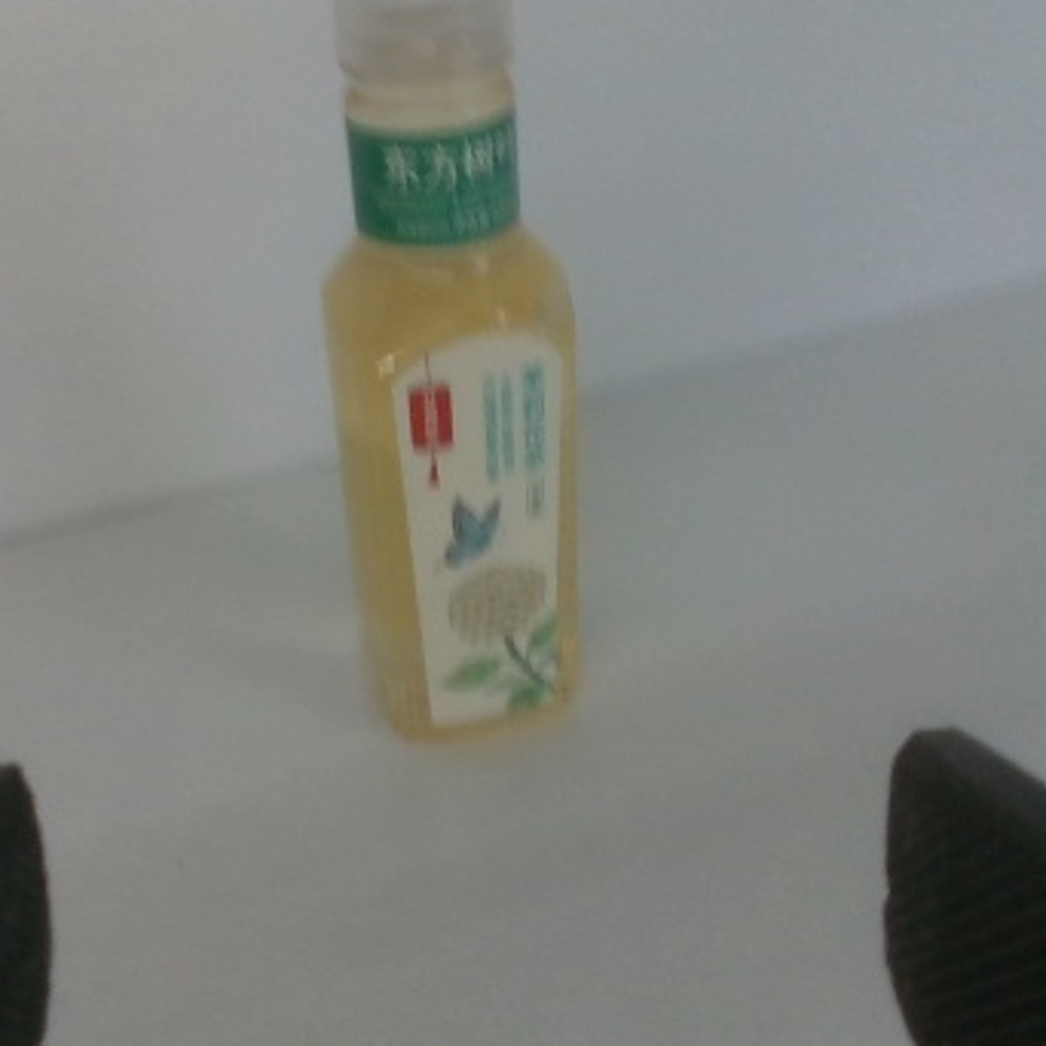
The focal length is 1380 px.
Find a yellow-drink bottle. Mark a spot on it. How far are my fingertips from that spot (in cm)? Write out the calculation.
Where the fingertips would meet: at (478, 856), depth ≈ 11.9 cm
Yellow-drink bottle: at (460, 377), depth ≈ 33.3 cm
Ahead = object depth - fingertip depth = 33.3 - 11.9 = 21.4 cm
Right of the fingertips ≈ 0.3 cm
Down from the fingertips ≈ -6.0 cm
Total distance = √(ahead² + right² + down²) = √(21.4² + 0.3² + (-6.0)²) = 22.2 cm
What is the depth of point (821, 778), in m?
0.385
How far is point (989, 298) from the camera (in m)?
0.603
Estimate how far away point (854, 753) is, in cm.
39.2
